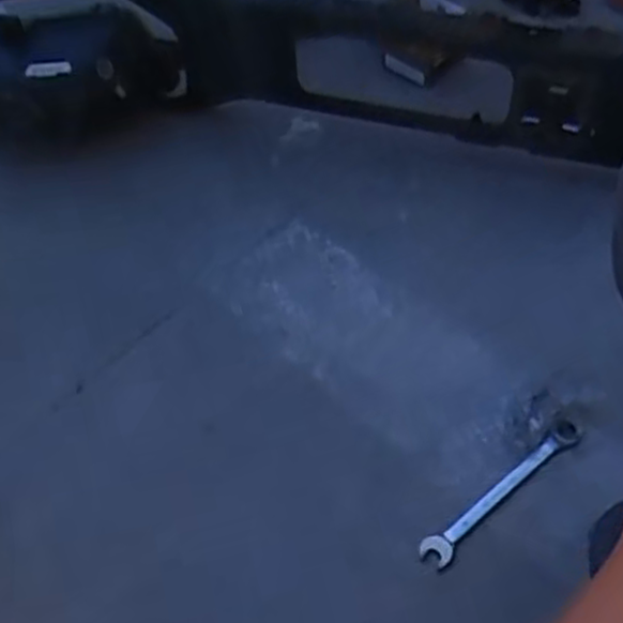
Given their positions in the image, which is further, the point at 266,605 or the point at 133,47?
the point at 133,47

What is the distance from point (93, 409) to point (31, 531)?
0.388 ft

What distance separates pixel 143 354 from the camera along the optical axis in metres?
0.830

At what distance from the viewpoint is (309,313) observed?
2.756ft

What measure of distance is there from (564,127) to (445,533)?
1.402ft

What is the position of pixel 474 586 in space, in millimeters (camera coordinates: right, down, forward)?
(133, 221, 673)

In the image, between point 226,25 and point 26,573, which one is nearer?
point 26,573

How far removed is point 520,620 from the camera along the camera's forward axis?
0.654 meters

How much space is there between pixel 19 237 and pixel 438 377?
0.475 m

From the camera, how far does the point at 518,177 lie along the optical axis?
2.915ft

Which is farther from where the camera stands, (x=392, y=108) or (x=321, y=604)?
(x=392, y=108)

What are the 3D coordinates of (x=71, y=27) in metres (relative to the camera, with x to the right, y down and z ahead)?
(-0.272, -0.322, 0.924)

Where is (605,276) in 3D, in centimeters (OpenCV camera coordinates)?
(29.7, -3.5, 81.2)

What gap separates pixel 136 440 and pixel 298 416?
0.491ft

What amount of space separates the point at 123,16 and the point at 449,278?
46.9 cm

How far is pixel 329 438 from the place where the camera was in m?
0.766

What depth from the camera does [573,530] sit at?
68.2 cm

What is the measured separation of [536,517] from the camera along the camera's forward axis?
0.696 metres

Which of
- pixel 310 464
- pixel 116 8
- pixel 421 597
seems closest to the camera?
pixel 421 597

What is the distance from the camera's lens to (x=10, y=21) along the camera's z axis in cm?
91.0

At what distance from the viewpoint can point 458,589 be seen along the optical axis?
2.213 ft

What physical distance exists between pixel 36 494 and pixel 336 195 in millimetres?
432

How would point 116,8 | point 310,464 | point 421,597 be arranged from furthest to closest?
1. point 116,8
2. point 310,464
3. point 421,597
